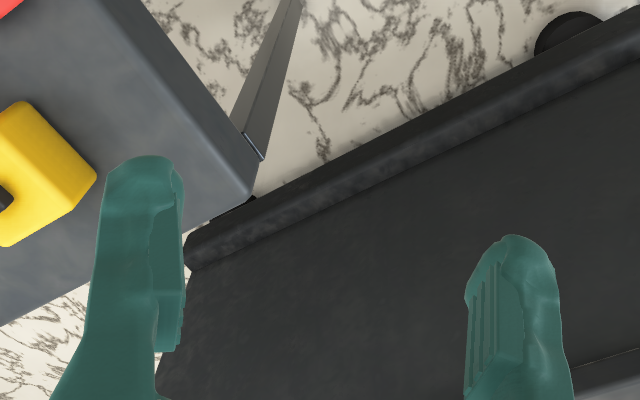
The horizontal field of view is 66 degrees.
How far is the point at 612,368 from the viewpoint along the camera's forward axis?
557 mm

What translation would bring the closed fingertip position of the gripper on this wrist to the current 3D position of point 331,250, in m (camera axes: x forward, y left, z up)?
(0.946, -0.022, -0.102)

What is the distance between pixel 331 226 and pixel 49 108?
0.779 metres

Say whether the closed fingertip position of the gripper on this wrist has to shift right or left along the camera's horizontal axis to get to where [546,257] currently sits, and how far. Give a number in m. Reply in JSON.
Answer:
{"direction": "right", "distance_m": 0.049}

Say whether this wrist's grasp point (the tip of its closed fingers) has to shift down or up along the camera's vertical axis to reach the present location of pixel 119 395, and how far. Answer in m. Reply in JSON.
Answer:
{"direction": "down", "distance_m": 0.019}

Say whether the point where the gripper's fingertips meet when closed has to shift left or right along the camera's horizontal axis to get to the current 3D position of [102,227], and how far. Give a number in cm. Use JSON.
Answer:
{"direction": "left", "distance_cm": 4.4}

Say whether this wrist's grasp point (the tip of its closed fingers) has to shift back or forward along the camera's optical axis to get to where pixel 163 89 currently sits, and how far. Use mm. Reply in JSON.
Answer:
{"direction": "forward", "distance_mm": 289}

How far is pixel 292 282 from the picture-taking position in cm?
105.7

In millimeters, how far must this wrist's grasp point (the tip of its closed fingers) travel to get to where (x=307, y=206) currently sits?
1097

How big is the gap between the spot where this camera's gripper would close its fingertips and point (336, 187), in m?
1.065

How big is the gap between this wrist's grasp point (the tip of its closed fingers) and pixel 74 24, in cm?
35.3

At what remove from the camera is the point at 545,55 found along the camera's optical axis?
1.082m

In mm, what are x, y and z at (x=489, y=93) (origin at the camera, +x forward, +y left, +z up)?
(1089, -375, 235)

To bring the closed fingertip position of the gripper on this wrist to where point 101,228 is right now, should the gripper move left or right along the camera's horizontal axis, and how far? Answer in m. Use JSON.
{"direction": "left", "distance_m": 0.045}

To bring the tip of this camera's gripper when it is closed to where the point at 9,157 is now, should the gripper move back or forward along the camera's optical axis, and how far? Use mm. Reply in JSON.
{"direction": "forward", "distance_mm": 256}

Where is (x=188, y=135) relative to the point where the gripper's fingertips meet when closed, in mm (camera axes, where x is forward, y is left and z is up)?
(308, 118, 64)

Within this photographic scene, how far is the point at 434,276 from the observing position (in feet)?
2.769

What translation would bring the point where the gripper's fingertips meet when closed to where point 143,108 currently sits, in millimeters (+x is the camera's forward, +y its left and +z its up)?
(295, 153, 85)

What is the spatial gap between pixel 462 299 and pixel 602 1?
821mm

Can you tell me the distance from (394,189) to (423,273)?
29.6 cm
